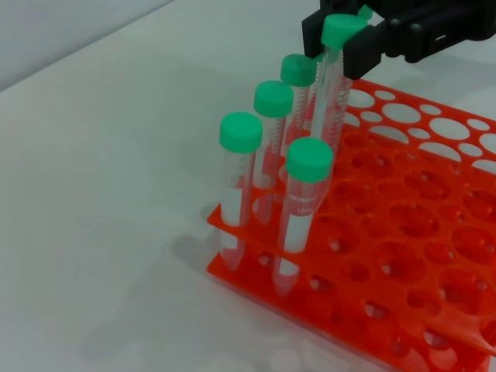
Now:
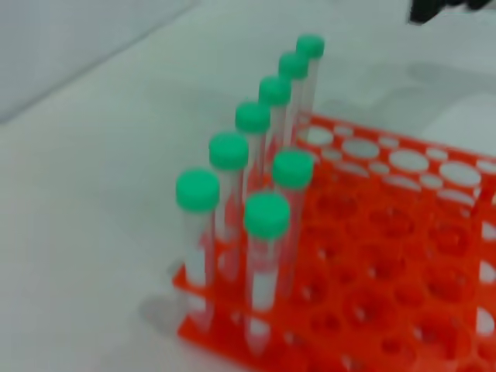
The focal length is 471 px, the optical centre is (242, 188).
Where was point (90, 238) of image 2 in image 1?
[129, 178]
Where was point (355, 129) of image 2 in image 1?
[397, 94]
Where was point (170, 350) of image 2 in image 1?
[200, 286]
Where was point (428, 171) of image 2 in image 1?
[468, 140]
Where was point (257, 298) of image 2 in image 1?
[290, 240]
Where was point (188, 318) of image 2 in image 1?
[219, 256]
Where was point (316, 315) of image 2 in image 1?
[345, 262]
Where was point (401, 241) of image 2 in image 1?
[434, 203]
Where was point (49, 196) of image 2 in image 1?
[92, 136]
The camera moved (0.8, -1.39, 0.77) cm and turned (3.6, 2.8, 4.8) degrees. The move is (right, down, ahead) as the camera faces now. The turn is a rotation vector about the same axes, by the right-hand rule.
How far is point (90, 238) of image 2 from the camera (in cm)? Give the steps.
Same point in image 1: (129, 178)
Lens distortion: small
Corrected for the turn = (129, 178) rotated by (-3.6, -2.8, -4.8) degrees = (105, 218)
Disparity in y = 218 - 238 = -20 px
Pixels from centre = 218 - 188 = 30 px
Depth = (focal length * move down - pixels from centre * move ahead) / disparity = (471 * (-1.39) - 30 * 0.77) / (-20) = (-654.69 - 23.1) / (-20) = -677.79 / (-20) = 33.9 cm
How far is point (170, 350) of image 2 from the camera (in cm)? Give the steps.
Same point in image 1: (200, 286)
Lens distortion: small
Corrected for the turn = (200, 286) rotated by (-3.6, -2.8, -4.8) degrees = (186, 322)
Disparity in y = 322 - 350 = -28 px
Pixels from centre = 322 - 188 = 134 px
Depth = (focal length * move down - pixels from centre * move ahead) / disparity = (471 * (-1.39) - 134 * 0.77) / (-28) = (-654.69 - 103.18) / (-28) = -757.87 / (-28) = 27.1 cm
